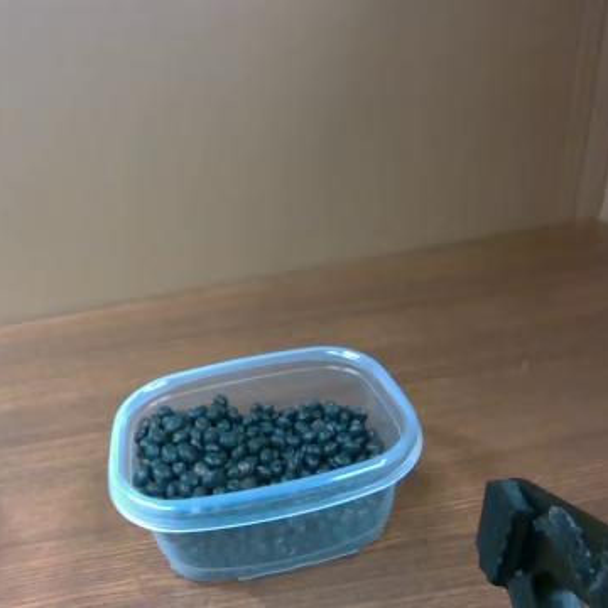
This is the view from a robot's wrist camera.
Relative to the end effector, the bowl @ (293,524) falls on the right.
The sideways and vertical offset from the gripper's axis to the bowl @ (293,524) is 0.03 meters right and 0.13 meters down.
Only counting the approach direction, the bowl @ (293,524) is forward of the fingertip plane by 0.12 meters.
